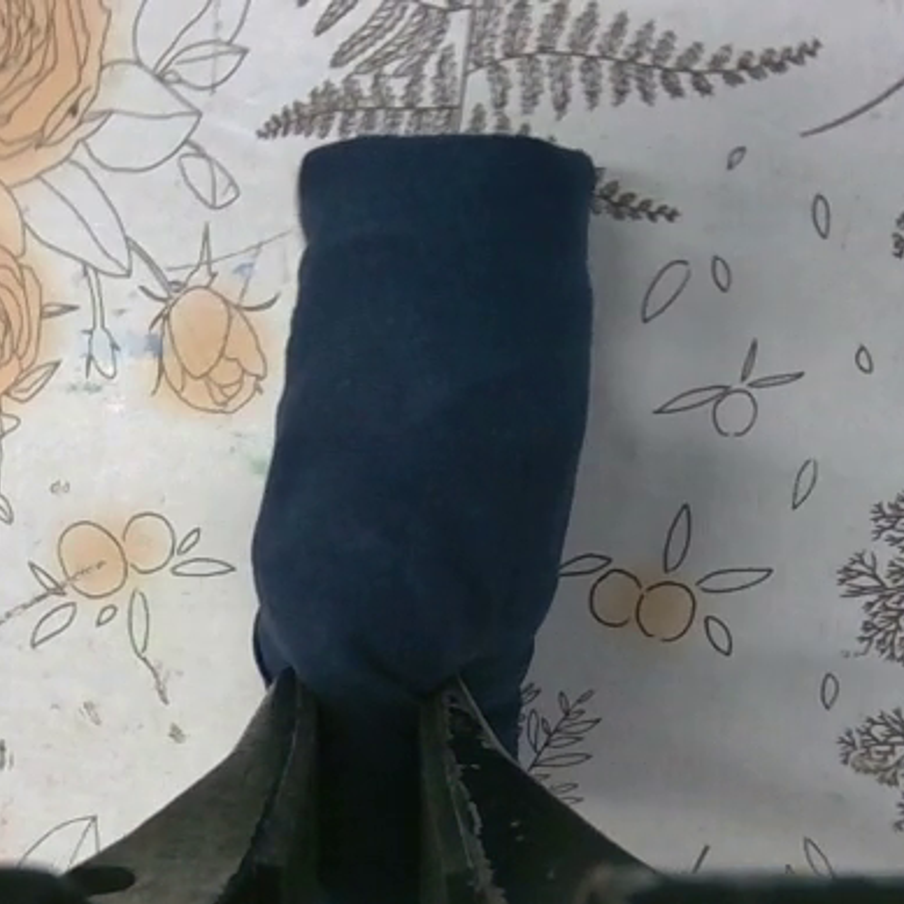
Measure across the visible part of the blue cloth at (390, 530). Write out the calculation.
Real size ≈ 4.0 cm
Edge pixels: (262, 514), (562, 552)
Apparent size = √((562 − 262)² + (552 − 514)²) = 302 px
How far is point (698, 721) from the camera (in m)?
0.159
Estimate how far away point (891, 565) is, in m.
0.151
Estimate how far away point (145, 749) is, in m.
0.170
